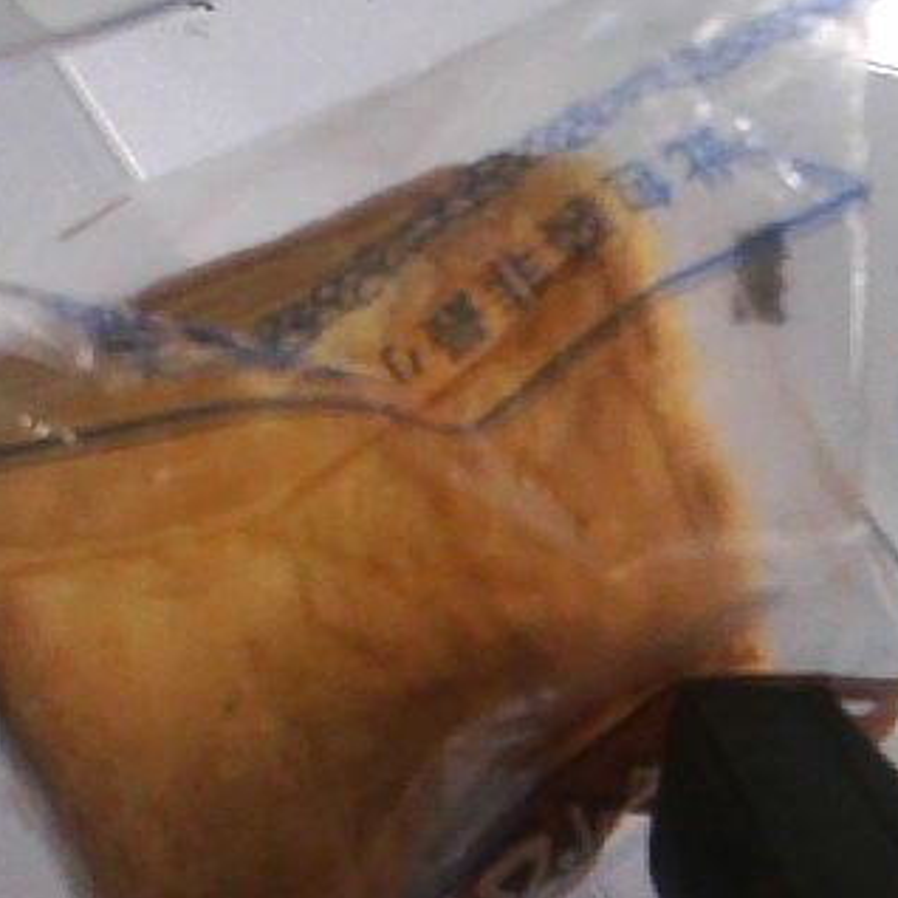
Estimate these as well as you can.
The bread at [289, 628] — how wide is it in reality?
6.3 cm

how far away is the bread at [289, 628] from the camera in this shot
10.2 cm

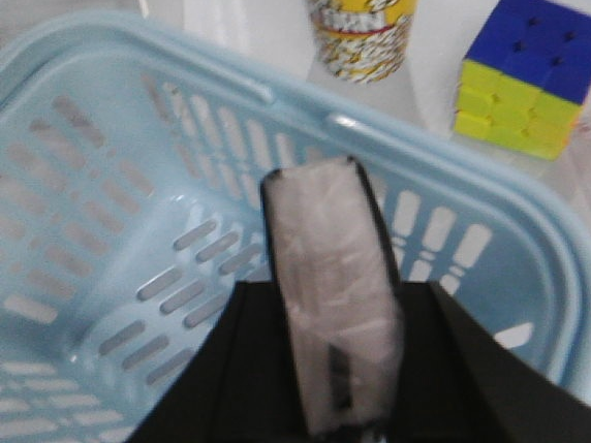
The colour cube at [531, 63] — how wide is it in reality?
8.6 cm

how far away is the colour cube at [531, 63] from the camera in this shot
37.1 cm

